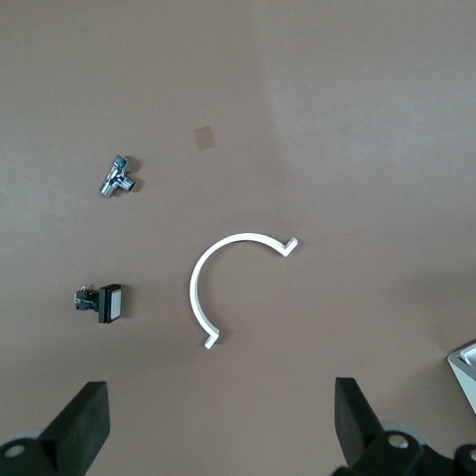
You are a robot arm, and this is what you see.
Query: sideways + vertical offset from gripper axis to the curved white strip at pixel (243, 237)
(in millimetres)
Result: 3 millimetres right; 36 millimetres up
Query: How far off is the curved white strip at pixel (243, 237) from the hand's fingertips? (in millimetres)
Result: roughly 382 millimetres
